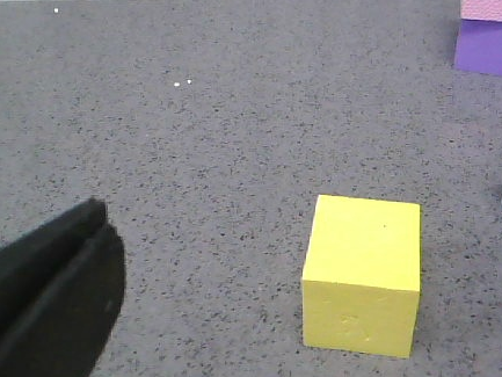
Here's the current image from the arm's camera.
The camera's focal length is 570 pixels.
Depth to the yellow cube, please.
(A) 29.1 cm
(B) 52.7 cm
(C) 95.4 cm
A
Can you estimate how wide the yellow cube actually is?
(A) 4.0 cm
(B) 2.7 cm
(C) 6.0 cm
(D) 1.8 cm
C
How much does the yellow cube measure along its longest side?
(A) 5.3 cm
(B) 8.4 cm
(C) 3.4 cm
B
